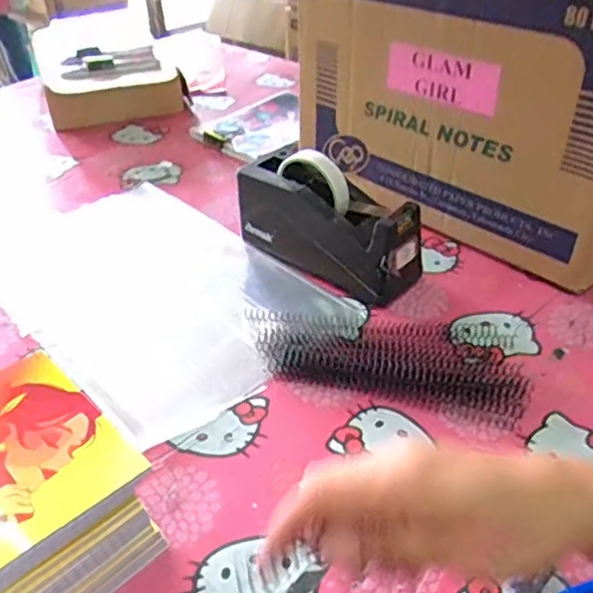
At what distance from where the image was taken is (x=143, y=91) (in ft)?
3.31

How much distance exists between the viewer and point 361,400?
1.757ft

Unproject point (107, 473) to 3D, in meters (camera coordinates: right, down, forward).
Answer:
(-0.117, 0.110, 0.391)

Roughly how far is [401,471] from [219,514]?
24.2 cm

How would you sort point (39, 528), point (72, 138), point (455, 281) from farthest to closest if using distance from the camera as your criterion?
point (72, 138) → point (455, 281) → point (39, 528)

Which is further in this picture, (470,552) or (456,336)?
(456,336)

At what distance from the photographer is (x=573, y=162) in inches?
23.14

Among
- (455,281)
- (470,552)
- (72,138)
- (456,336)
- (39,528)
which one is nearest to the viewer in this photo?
(470,552)

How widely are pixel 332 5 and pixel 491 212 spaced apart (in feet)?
0.98

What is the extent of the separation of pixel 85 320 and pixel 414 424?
1.109ft

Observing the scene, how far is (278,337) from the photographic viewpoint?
23.07 inches

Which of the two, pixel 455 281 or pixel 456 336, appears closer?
pixel 456 336

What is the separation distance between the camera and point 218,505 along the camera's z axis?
0.46 meters

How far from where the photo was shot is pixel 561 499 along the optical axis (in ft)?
0.82

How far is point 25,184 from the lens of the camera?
33.80 inches

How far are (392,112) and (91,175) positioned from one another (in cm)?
42.2

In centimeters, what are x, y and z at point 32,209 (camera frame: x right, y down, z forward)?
(-33.6, -11.1, 80.6)

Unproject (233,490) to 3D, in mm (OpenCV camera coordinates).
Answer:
(-47, 145, 470)

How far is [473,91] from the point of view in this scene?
0.64m

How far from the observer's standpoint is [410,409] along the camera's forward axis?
0.53 meters

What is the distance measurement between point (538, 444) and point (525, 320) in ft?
0.51

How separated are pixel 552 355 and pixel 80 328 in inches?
17.72

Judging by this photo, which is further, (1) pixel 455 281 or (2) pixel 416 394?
(1) pixel 455 281
